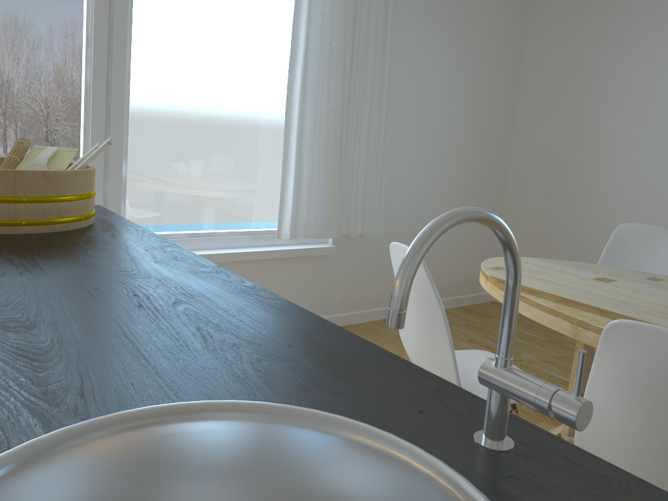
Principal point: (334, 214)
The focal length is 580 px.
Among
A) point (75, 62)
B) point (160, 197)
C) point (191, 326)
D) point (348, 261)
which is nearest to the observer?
point (191, 326)

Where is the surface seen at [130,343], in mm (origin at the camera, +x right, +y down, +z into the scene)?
(-240, 152, 679)

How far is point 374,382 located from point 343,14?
9.78 feet

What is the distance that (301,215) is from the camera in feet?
10.9

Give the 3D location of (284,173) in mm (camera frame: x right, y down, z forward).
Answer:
(-285, -233, 3292)

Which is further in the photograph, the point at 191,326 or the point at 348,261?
the point at 348,261

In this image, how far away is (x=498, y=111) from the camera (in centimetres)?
440

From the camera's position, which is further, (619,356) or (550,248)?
(550,248)

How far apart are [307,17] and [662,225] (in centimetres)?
256

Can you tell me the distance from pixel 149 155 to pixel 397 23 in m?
1.78

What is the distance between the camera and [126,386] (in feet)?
1.86

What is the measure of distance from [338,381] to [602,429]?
0.94 meters

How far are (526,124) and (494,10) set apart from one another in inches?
35.2

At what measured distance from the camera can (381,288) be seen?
3948 millimetres

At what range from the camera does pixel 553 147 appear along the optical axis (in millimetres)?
4270

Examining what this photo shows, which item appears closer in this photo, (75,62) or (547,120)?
(75,62)

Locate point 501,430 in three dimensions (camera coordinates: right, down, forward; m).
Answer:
(0.15, 0.19, 0.51)

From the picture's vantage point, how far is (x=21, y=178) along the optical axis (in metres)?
1.22

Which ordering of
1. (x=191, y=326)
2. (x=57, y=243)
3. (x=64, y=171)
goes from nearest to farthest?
(x=191, y=326)
(x=57, y=243)
(x=64, y=171)

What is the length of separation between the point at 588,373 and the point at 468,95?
2.37m

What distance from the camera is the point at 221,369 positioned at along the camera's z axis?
0.63m

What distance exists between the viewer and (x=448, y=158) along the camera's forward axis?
4146mm

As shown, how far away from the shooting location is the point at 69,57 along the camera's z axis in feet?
8.70
